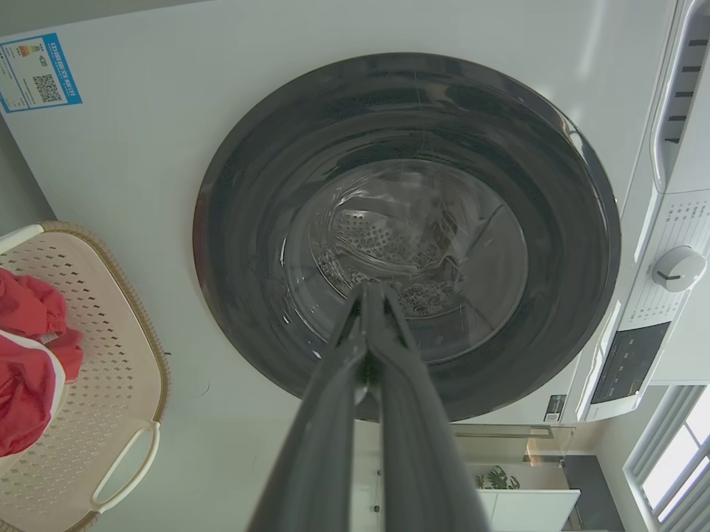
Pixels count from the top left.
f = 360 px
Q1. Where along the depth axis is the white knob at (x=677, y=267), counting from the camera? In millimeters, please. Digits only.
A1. 413

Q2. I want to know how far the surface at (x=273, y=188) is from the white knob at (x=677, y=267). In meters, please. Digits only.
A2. 0.489

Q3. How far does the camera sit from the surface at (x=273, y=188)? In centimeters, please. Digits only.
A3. 41.3

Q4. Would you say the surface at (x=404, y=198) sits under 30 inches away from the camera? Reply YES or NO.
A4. YES

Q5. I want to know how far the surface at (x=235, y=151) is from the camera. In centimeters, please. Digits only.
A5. 38.8

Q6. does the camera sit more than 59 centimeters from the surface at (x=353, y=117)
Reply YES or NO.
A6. NO

